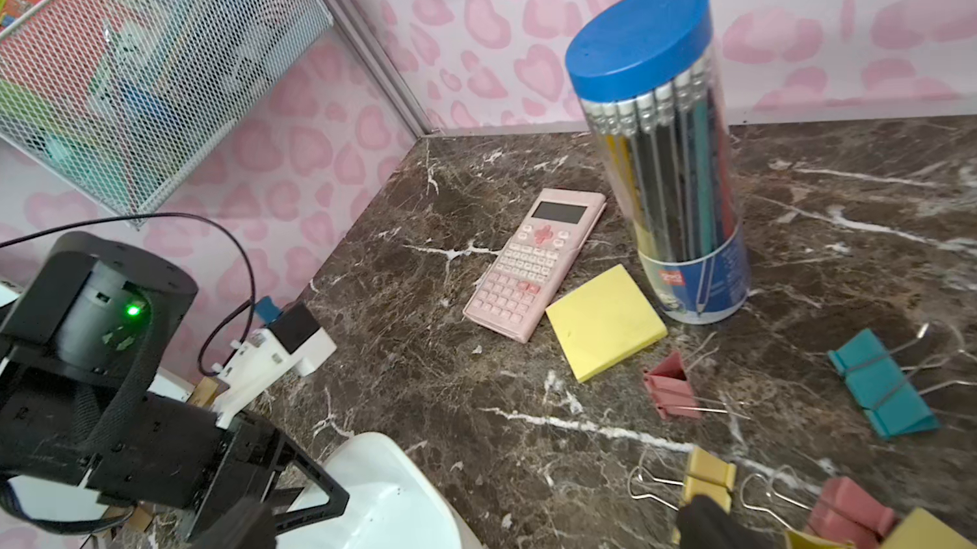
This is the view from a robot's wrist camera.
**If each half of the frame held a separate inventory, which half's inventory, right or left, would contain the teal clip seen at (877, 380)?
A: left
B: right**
B

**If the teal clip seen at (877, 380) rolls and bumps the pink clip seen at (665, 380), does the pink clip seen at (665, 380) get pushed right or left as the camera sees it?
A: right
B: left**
B

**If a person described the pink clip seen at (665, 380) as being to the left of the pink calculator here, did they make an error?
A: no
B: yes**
B

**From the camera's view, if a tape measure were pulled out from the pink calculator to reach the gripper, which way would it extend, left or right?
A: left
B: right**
A

